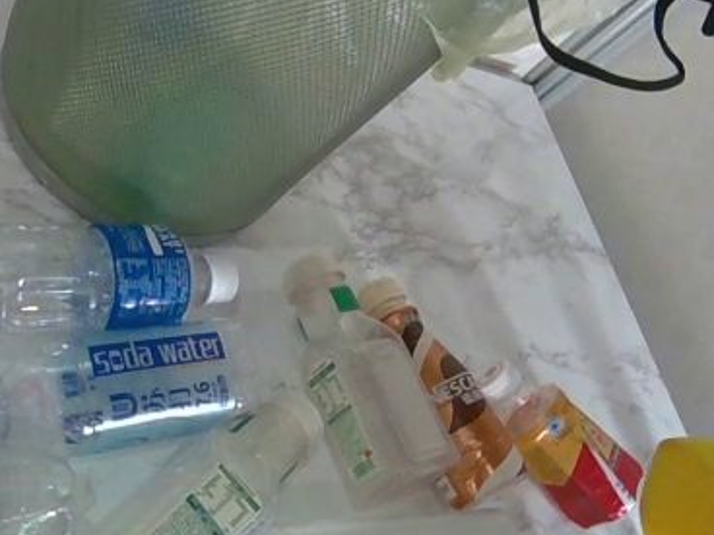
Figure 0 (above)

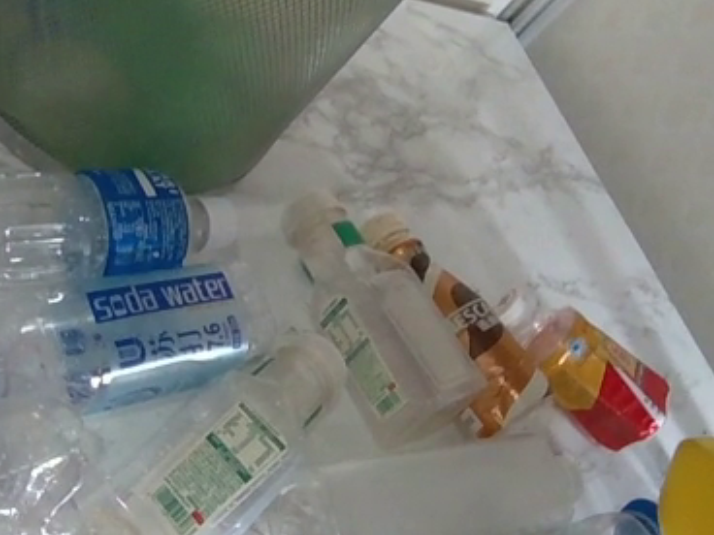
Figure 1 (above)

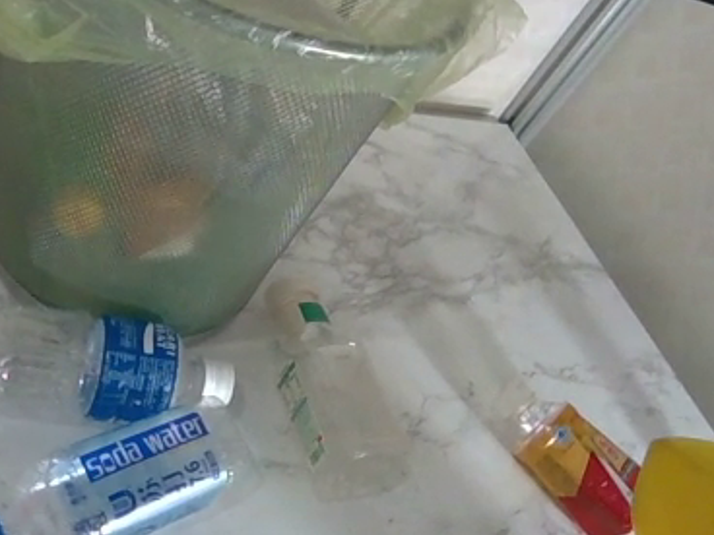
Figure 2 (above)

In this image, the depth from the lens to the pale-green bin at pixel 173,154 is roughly 15 in.
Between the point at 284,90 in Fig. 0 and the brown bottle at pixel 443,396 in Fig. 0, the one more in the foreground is the point at 284,90 in Fig. 0.
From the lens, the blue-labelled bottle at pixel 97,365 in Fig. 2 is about 17 in away.
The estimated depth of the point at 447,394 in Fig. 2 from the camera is 25 in.
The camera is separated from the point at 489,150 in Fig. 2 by 36 in.
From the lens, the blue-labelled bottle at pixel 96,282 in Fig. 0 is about 15 in away.
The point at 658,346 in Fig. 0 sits 34 in from the camera.
